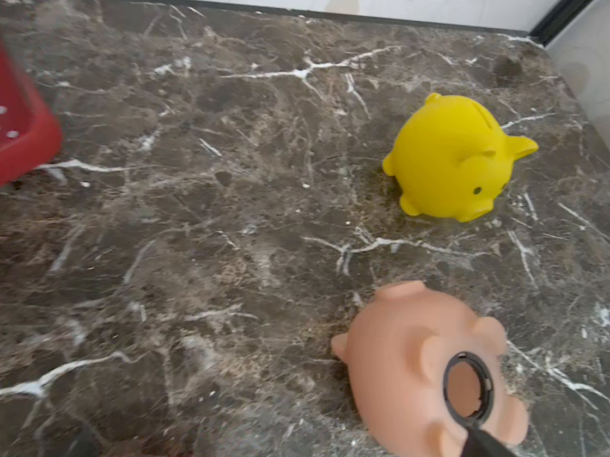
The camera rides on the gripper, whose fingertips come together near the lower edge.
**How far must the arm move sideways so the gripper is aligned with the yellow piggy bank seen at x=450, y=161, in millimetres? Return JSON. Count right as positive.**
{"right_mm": 159}

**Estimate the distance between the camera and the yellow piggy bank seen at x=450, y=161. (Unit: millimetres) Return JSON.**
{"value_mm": 336}

